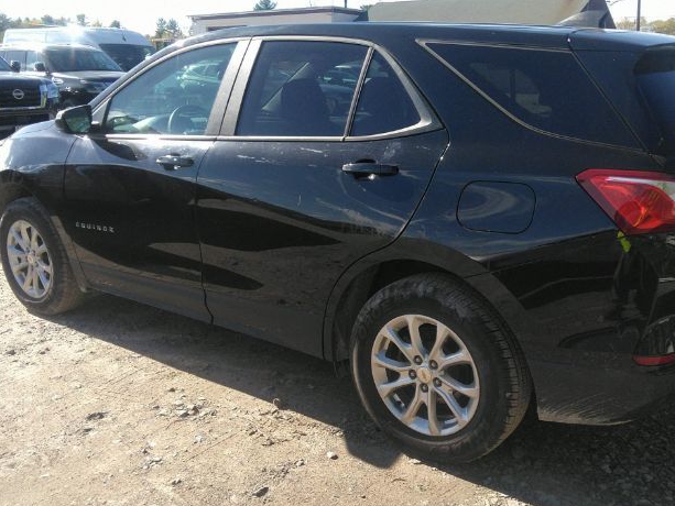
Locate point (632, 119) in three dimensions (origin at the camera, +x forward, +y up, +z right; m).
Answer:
(2.60, 0.49, 1.08)

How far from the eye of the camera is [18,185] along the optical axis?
4.75 metres

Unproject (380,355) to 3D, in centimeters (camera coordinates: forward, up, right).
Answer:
(313, -45, 19)

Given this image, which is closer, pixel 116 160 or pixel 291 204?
pixel 291 204

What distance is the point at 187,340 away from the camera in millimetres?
4509

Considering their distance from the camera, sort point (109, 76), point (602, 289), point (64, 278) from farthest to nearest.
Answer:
point (109, 76)
point (64, 278)
point (602, 289)

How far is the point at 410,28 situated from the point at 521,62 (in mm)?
586

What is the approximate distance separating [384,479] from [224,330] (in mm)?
1953

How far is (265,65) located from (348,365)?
1.57 m

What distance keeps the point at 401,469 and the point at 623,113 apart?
171 centimetres

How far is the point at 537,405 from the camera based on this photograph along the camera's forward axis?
2.76 m

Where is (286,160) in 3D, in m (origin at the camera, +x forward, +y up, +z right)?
(3.37, 0.43, -0.23)

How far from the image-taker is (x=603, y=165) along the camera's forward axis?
2.55m

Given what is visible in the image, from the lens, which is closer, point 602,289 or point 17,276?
point 602,289

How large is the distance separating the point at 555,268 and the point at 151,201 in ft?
7.41

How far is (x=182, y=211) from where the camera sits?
12.3 feet

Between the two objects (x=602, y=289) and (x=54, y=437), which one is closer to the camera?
(x=602, y=289)

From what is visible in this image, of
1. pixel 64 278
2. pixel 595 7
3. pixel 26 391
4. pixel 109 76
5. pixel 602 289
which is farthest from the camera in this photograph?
pixel 595 7

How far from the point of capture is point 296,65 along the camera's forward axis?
3.57m

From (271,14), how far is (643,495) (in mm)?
29033

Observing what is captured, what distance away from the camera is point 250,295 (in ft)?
11.8

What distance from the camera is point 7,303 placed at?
5.26m

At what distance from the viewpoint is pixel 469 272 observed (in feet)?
9.06
